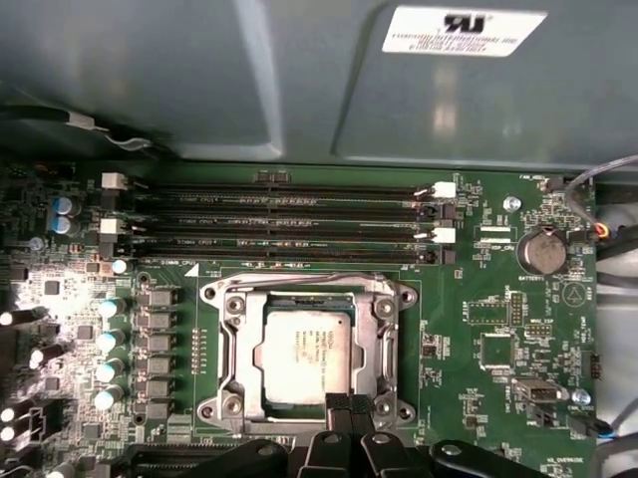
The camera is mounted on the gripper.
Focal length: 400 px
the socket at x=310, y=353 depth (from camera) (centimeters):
18.0
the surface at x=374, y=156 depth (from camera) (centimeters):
18.2
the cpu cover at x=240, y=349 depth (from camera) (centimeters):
18.1
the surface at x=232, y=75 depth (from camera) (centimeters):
11.1
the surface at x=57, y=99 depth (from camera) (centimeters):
13.1
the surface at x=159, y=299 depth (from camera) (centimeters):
18.0
